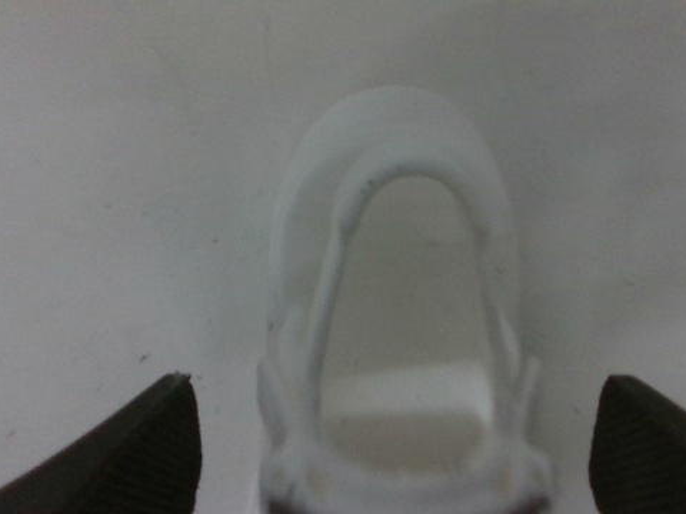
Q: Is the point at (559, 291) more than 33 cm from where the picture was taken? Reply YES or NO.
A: NO
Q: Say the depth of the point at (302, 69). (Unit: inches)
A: 6 in or so.
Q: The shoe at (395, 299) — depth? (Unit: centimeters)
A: Roughly 14 cm.
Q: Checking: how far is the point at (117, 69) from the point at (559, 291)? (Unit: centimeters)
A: About 11 cm, straight-line.
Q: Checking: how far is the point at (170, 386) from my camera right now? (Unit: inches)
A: It's 4 in away.
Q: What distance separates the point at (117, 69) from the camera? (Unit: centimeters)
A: 14 cm, roughly.
